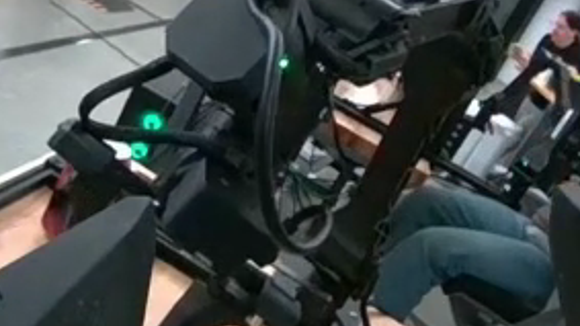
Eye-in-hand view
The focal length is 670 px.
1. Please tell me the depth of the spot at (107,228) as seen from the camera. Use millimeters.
About 91 mm.
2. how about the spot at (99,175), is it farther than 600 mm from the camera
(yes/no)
No.
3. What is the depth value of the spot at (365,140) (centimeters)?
About 172.3 cm.
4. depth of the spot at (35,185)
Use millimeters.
About 793 mm.
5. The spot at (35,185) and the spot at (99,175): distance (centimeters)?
About 47.8 cm.
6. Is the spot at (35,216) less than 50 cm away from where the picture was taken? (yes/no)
No.
